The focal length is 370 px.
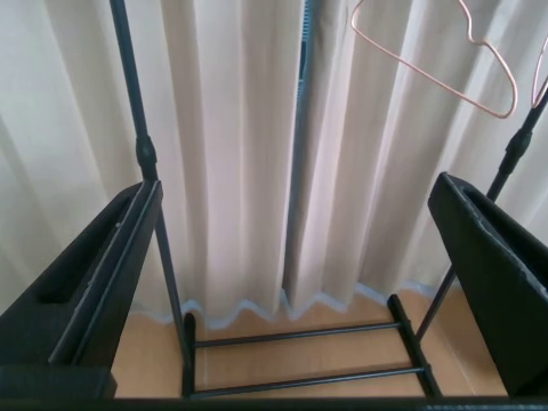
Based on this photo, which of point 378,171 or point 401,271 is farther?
point 401,271

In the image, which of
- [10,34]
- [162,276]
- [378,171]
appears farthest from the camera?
[162,276]

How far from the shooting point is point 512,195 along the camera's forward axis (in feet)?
3.872

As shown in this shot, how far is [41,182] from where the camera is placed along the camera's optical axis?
883 millimetres

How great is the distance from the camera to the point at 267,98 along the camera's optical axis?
834 millimetres

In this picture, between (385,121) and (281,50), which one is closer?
(281,50)

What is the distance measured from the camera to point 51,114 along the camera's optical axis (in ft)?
2.578

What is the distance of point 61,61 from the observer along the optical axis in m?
0.719

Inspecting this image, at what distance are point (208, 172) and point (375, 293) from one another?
0.860 m

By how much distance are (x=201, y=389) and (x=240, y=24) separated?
3.368 ft

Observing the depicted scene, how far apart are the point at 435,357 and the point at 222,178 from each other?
0.942 metres

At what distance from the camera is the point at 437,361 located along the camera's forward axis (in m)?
1.246

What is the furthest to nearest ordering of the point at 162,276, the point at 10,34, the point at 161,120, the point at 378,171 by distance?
1. the point at 162,276
2. the point at 378,171
3. the point at 161,120
4. the point at 10,34

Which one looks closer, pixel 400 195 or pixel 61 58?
pixel 61 58

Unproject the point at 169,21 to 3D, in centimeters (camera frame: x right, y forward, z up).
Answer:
(-20.1, 71.0, 35.6)

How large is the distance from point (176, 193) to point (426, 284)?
1013 mm

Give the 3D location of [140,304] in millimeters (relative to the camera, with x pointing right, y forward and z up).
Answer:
(-475, 1319, -352)

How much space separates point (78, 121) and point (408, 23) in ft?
2.369

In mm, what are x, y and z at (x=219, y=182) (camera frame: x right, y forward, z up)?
(-139, 950, 61)

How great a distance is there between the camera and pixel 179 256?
3.765 ft

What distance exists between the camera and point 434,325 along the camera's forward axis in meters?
1.351

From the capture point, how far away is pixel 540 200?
115.2 cm

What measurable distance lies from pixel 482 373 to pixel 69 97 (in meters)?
1.428
